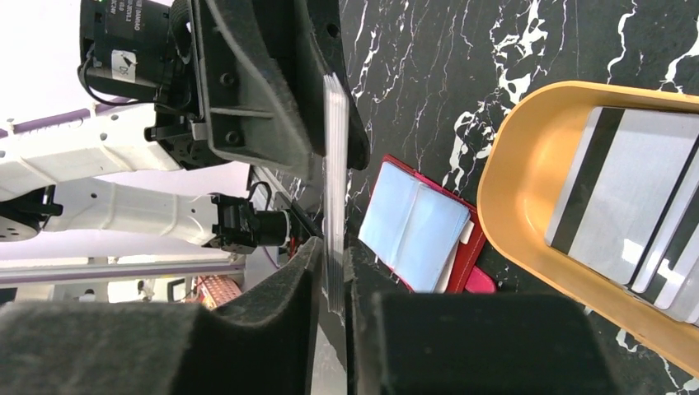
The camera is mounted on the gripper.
Q: Estimate how far pixel <342, 108> lies from pixel <470, 95> in the physical scene. No need to be exact. Write numbers in words.
A: twenty centimetres
Q: Find the depth of pixel <77, 90>. No need to be exact. Write numbers in words.
A: sixty-six centimetres
Q: Estimate the distance between the camera and pixel <342, 108>. No need to be exact. Write numbers in words.
A: thirteen centimetres
Q: Estimate how far pixel <114, 284> lies from pixel <628, 125> in the physical scene. No need to be exact. Write numbers in words.
A: one hundred twenty-two centimetres
Q: Distance of pixel <114, 284> from camera < 200 centimetres? Yes or no?
A: yes
